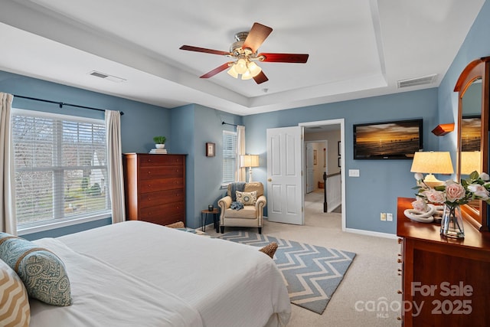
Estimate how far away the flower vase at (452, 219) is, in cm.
130.9
